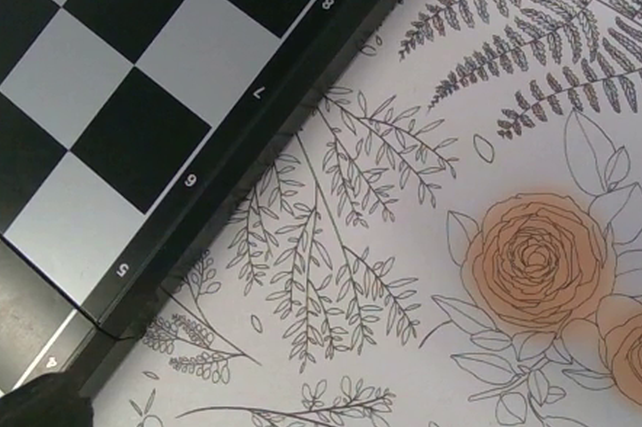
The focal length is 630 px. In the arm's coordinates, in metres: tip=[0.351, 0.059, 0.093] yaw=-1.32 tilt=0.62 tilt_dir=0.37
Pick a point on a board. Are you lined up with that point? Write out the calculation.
Board: pixel (67, 9)
Spot straight below the gripper: (418, 351)
Offset right in the image ≈ -0.104 m
Offset up in the image ≈ 0.102 m
Image right, in the arm's axes = (cos(yaw), sin(yaw)) = (cos(-1.32), sin(-1.32)) = (0.248, -0.969)
Image up, in the arm's axes = (-sin(yaw), cos(yaw)) = (0.969, 0.248)
Move = offset right × image right + offset up × image up = -0.104 × (0.248, -0.969) + 0.102 × (0.969, 0.248) = (0.073, 0.126) m
Target = tip + move = (0.351, 0.059) + (0.073, 0.126) = (0.424, 0.185) m
Distance to move = √(0.073² + 0.126²) = 0.146 m
Lined up (within 0.02 m)? 0.146 ≥ 0.02, so no
